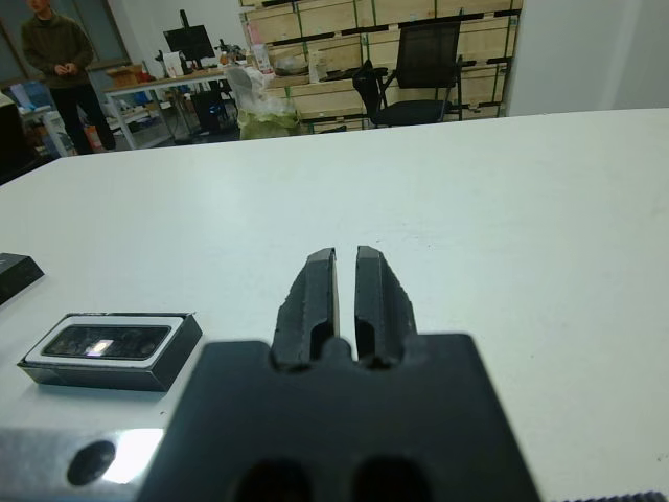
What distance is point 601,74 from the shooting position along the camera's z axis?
2.055m

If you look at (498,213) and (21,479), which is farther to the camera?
(498,213)

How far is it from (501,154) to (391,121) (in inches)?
71.84

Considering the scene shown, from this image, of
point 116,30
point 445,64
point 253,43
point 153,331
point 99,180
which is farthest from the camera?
point 116,30

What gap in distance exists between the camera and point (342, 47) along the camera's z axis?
8.306 feet

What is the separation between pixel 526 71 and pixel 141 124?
4263 mm

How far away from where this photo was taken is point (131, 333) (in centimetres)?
21.0

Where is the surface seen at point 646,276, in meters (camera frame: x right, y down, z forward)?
(0.221, 0.006, 0.223)

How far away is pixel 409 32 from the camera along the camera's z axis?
2.096 meters

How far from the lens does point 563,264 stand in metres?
0.244

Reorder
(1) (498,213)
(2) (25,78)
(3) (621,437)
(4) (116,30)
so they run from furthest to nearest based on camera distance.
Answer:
(4) (116,30)
(2) (25,78)
(1) (498,213)
(3) (621,437)

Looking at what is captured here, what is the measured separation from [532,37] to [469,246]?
102.02 inches

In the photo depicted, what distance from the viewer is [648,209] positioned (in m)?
0.288

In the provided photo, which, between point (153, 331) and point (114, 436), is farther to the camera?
point (153, 331)

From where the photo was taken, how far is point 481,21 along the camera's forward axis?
6.911 feet

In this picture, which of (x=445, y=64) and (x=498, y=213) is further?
(x=445, y=64)

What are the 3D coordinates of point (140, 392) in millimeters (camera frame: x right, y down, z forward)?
(-130, 79, 195)

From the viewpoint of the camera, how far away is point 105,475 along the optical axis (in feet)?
0.513

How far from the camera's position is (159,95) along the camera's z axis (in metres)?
3.692

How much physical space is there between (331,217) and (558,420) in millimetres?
269

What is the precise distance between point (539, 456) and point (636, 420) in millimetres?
55

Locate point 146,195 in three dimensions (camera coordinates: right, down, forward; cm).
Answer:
(-30.7, -11.3, 47.8)

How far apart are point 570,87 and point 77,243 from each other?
2872mm
